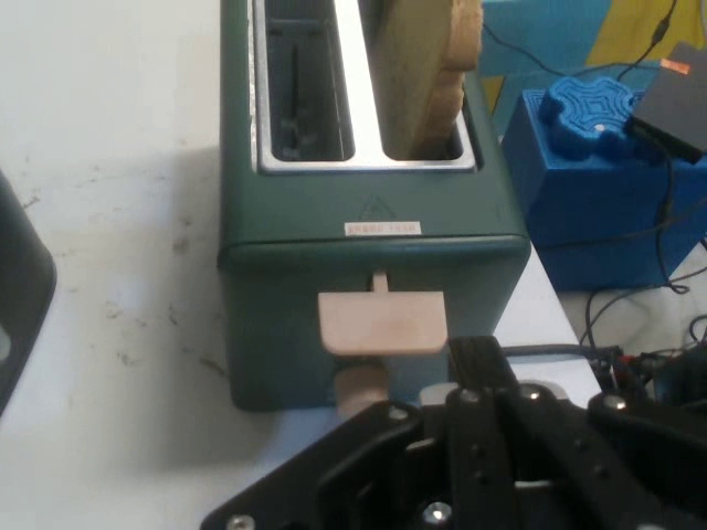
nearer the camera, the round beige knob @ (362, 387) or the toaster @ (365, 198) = toaster
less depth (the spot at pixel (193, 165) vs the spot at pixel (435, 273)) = spot at pixel (435, 273)
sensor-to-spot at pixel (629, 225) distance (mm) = 969
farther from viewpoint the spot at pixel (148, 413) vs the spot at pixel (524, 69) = spot at pixel (524, 69)
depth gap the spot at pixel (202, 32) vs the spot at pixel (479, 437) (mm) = 445
